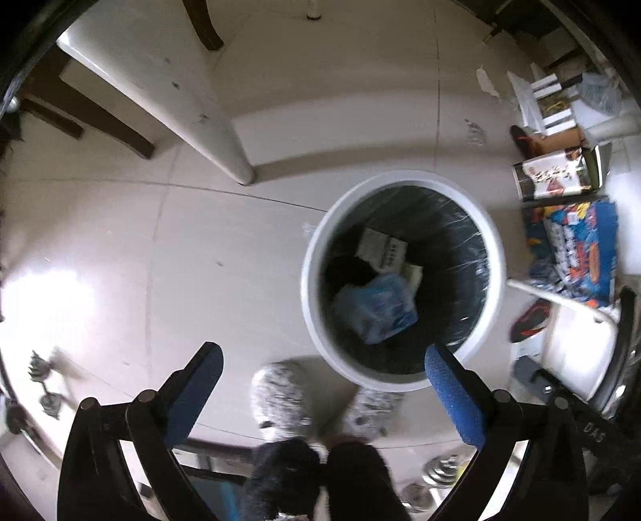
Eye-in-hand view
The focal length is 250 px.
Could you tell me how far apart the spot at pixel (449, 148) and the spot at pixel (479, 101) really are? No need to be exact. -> 26 centimeters
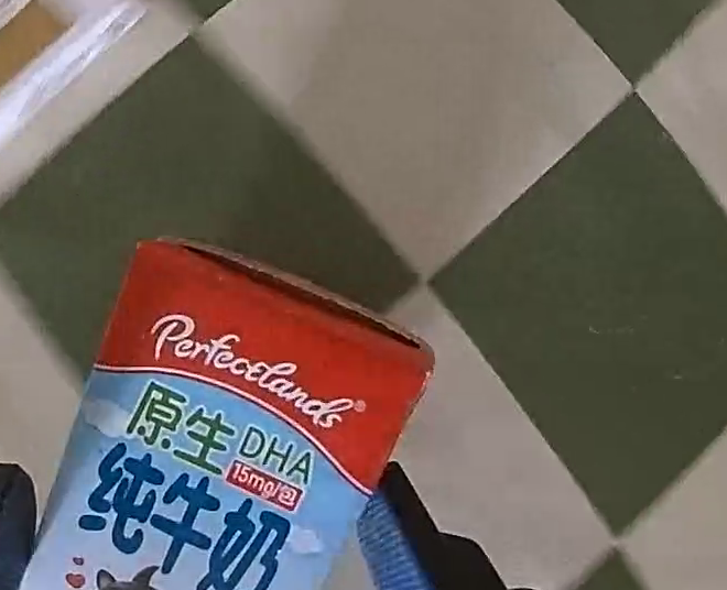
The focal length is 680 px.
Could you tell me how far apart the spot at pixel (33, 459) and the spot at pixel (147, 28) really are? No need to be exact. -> 11 centimeters
